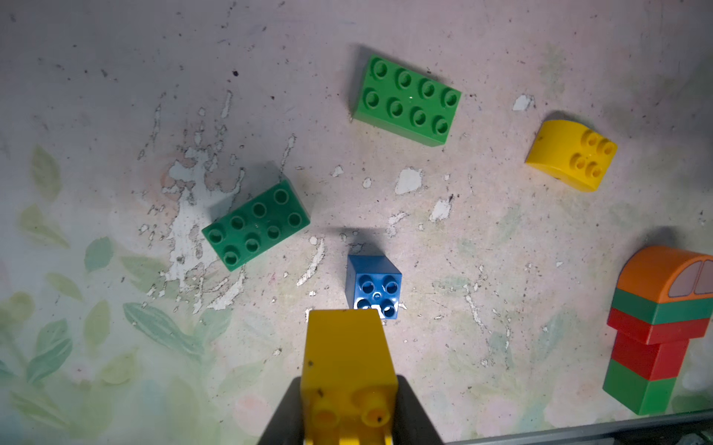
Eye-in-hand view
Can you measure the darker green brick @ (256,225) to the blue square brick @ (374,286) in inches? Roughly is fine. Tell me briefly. Around 3 inches.
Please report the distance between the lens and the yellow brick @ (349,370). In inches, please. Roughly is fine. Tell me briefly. Estimated at 3 inches.
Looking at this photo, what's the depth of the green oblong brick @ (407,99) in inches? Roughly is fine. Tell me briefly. It's roughly 6 inches from the lens.
